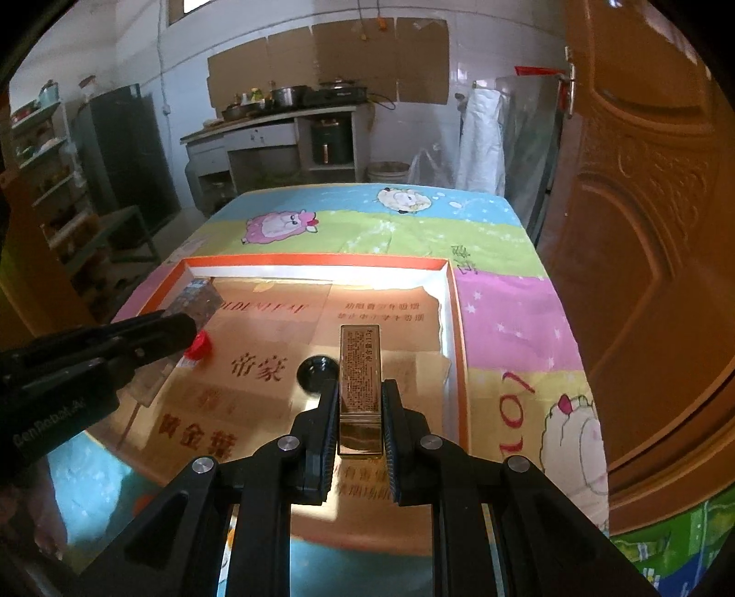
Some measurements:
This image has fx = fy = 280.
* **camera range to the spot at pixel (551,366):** 197 millimeters
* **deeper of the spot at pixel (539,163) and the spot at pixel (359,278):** the spot at pixel (539,163)
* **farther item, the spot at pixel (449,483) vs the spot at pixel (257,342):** the spot at pixel (257,342)
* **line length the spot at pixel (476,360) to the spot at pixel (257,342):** 178 millimeters
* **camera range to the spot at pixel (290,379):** 201 millimeters
